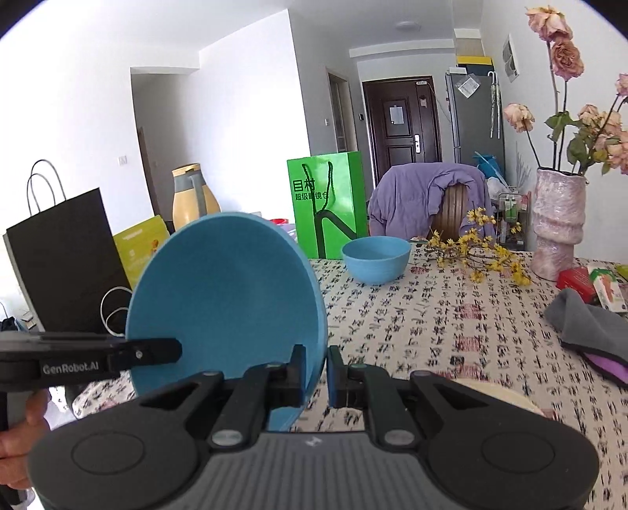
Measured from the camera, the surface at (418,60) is 3.39 metres away.
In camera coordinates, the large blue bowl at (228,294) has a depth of 0.19 metres.
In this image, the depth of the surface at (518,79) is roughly 1.31 metres.
